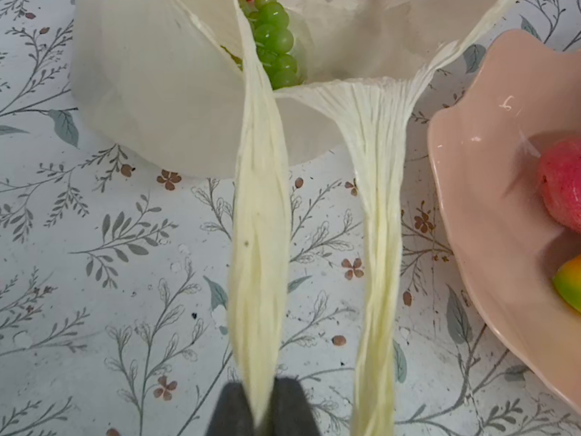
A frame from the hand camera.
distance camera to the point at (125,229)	31.2 cm
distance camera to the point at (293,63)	34.3 cm
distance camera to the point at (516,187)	32.8 cm
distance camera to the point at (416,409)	28.3 cm
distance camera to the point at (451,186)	30.1 cm
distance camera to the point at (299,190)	32.7 cm
